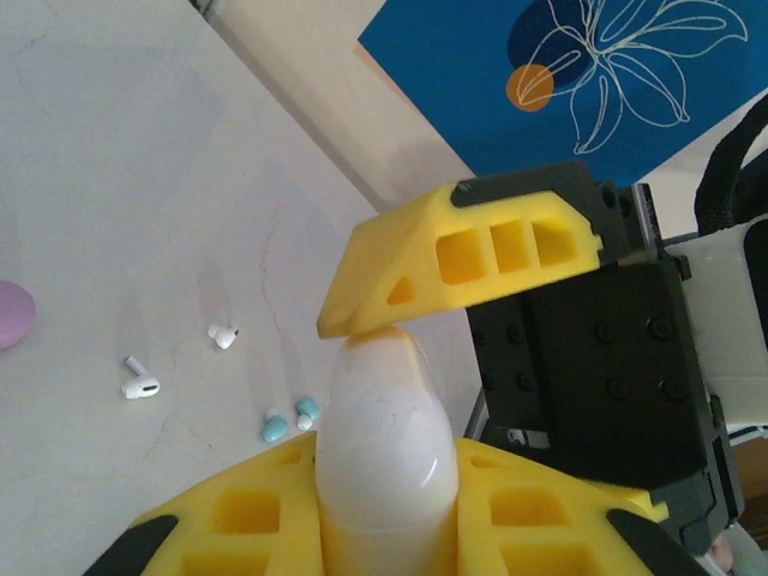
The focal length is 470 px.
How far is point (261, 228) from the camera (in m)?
0.506
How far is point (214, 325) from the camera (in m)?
0.389
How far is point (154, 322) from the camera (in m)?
0.360
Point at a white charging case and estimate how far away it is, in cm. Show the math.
Position in the image: (387, 438)
Edge pixels: (316, 451), (455, 451)
Size in the image = 455 - 316 = 139 px
Real size: about 2.0 cm
Distance = focal length * real size / size in the image = 470 * 2.0 / 139 = 6.8 cm
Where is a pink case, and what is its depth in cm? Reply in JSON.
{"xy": [10, 315], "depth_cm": 27.6}
